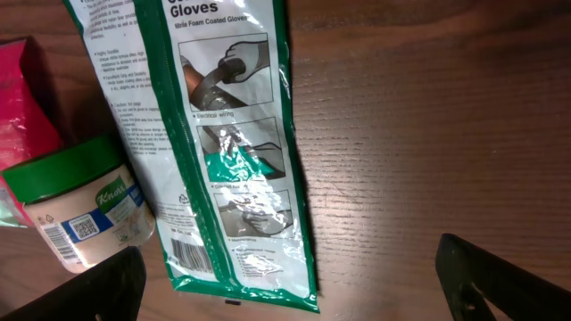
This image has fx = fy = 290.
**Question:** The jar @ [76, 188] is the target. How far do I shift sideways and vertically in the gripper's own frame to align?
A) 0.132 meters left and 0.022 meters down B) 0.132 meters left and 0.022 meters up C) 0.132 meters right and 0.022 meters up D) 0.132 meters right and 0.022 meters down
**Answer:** A)

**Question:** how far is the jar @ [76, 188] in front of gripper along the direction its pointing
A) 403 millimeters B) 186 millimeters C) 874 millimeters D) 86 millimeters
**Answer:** D)

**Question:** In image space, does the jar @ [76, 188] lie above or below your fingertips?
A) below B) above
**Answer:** B)

